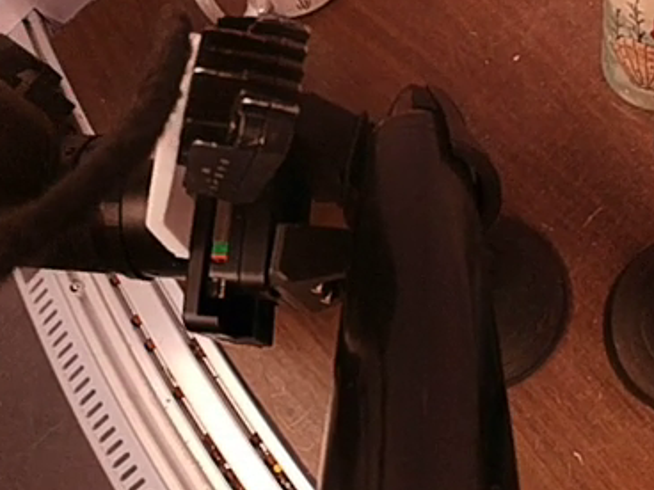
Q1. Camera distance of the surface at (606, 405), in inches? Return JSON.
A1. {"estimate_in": 12.5}

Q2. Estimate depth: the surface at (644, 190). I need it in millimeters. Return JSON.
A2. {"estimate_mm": 348}

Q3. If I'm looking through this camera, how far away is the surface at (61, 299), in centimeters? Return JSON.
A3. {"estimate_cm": 45.4}

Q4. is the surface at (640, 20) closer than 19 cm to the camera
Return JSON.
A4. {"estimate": false}

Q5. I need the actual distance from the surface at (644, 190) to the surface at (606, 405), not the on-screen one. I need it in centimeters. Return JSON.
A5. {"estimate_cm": 14.0}

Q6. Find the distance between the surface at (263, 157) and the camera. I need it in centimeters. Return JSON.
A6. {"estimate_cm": 13.0}

